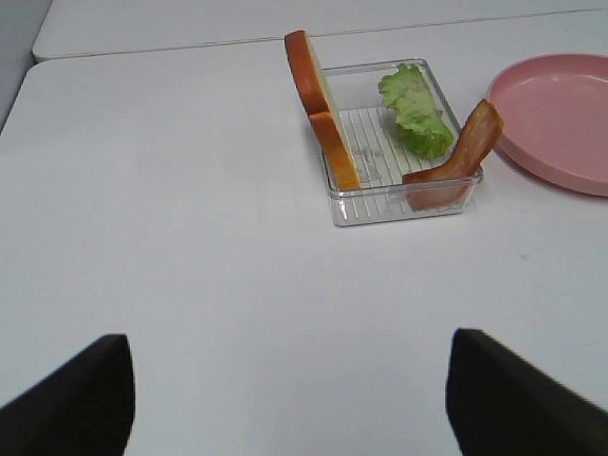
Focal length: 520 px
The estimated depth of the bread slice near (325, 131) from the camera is 44.1 centimeters.
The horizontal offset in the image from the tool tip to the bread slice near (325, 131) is 3.6 centimeters to the right.
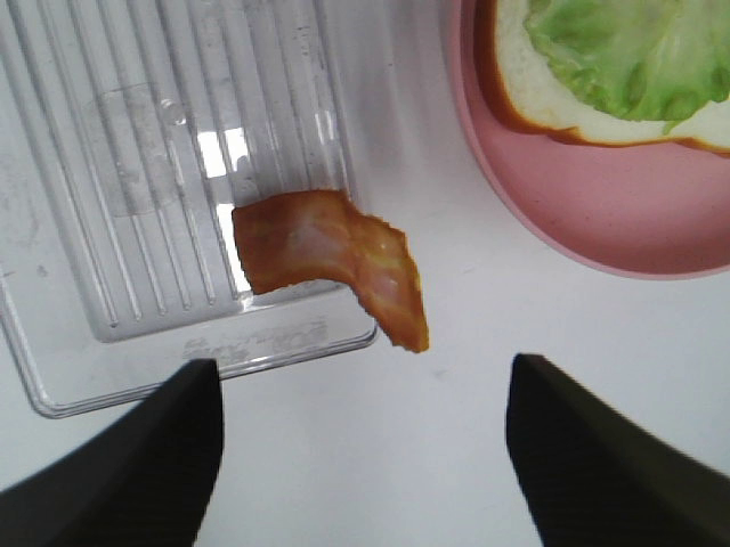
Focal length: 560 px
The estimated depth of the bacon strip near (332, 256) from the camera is 24.7 centimeters.
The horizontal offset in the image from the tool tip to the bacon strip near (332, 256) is 1.1 centimeters to the left.
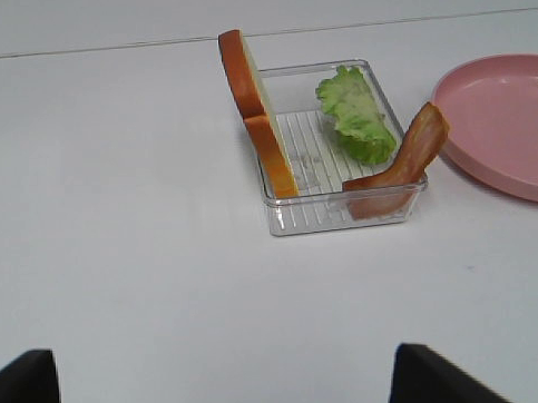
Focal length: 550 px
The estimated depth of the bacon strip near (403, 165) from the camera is 46.8 centimeters.
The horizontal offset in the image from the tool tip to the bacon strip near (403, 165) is 15.8 centimeters to the right.
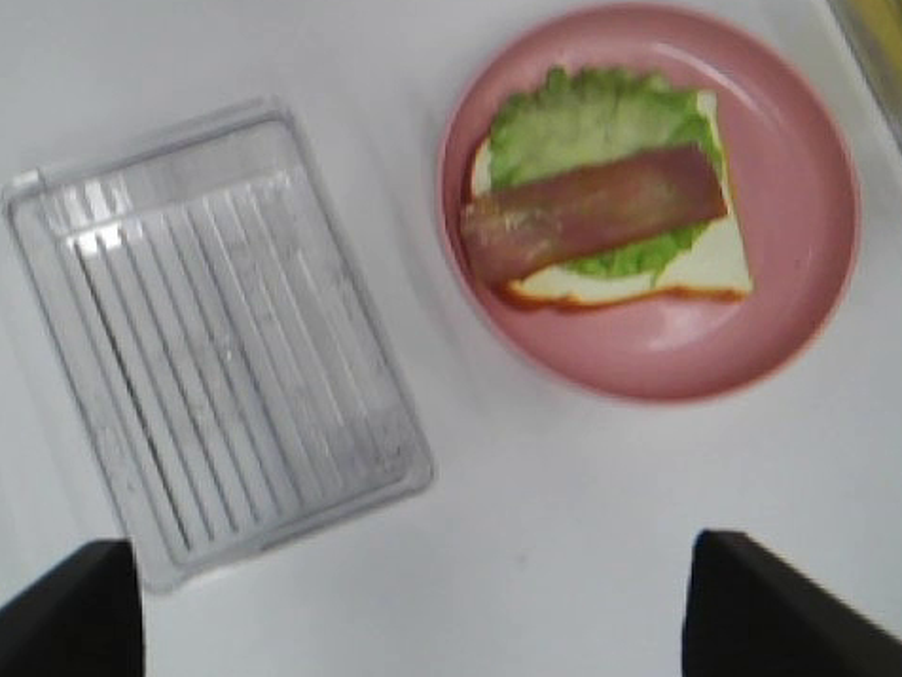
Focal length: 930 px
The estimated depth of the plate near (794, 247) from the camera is 47.6 centimeters.
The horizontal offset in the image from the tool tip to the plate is 19.9 centimeters to the right.
